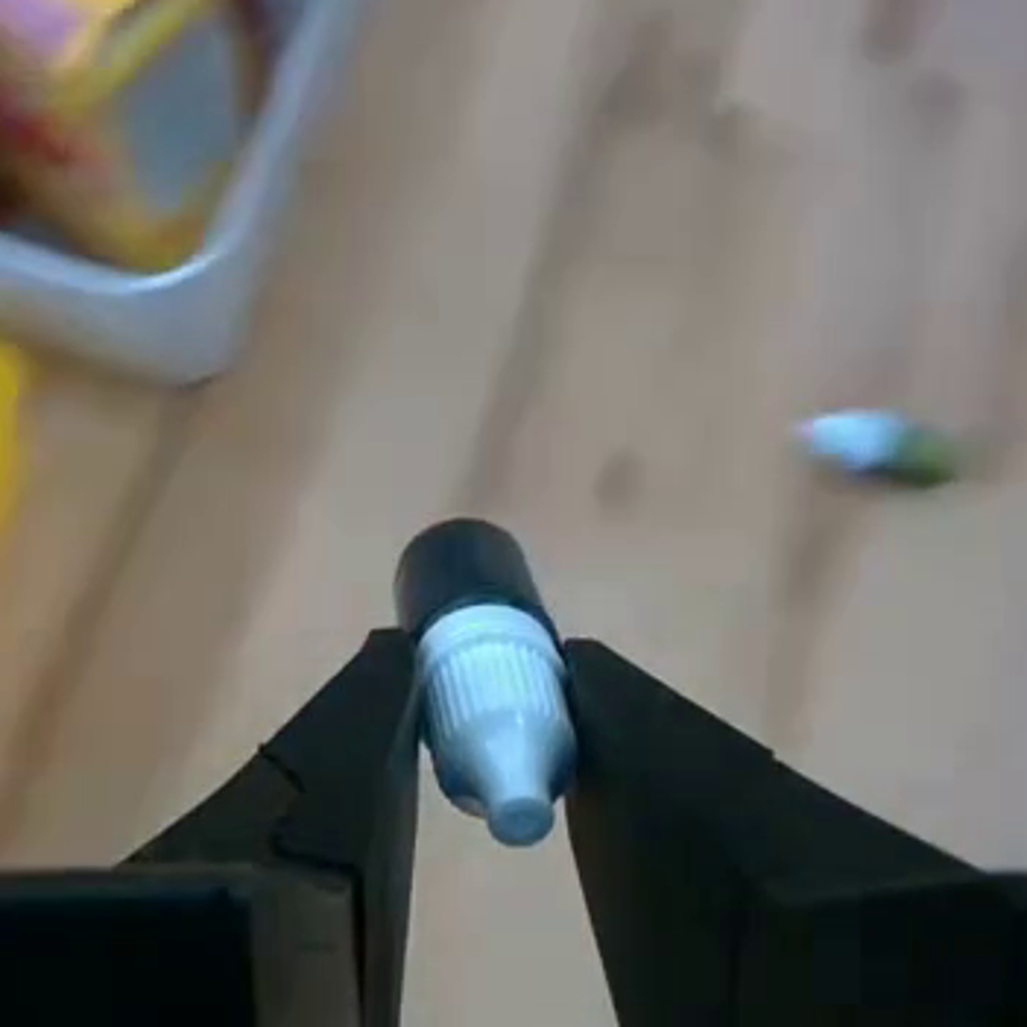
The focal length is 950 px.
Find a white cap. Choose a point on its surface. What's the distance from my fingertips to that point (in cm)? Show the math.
Where the fingertips would meet: at (488, 675), depth ≈ 11.0 cm
White cap: at (498, 732), depth ≈ 8.9 cm
Forward = object depth - fingertip depth = 8.9 - 11.0 = -2.1 cm
Right of the fingertips ≈ -0.1 cm
Down from the fingertips ≈ 0.2 cm
Total distance = √(forward² + right² + down²) = √((-2.1)² + (-0.1)² + 0.2²) = 2.1 cm
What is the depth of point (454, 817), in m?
0.28
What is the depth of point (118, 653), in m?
0.28
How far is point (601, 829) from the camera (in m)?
0.09
